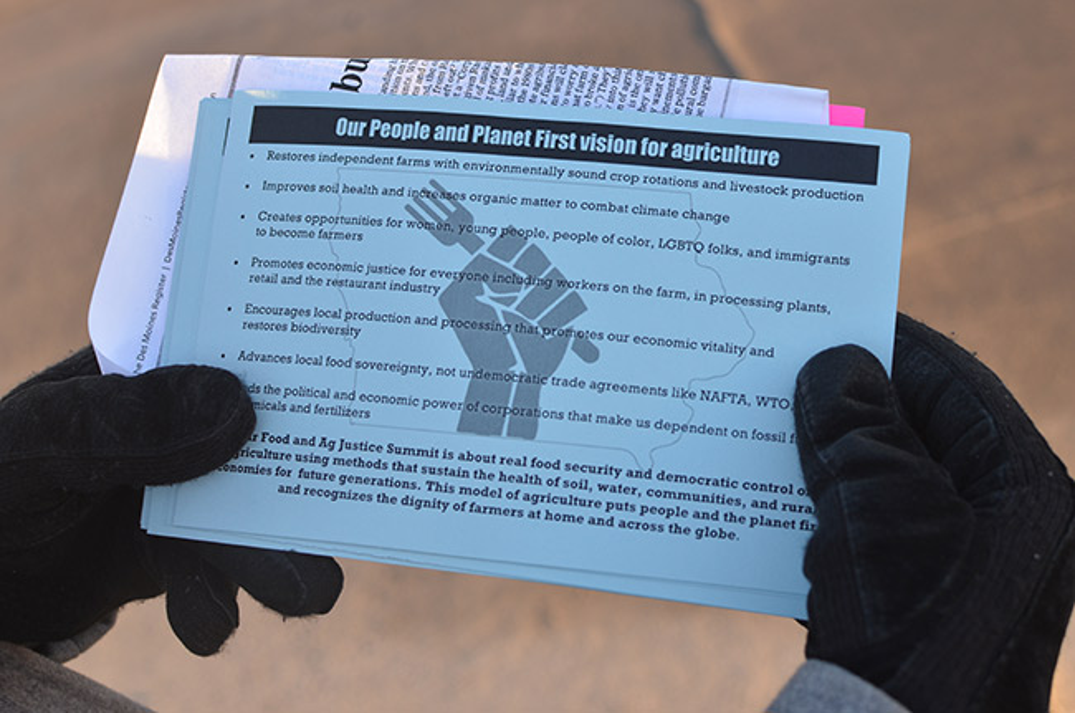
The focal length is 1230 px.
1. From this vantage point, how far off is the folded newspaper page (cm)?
41.6 cm
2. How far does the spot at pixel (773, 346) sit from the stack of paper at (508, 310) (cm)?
8.1 cm
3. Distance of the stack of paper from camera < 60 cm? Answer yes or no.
yes
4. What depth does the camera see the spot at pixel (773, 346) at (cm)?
36.9 cm
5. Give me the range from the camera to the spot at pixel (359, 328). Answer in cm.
38.1 cm
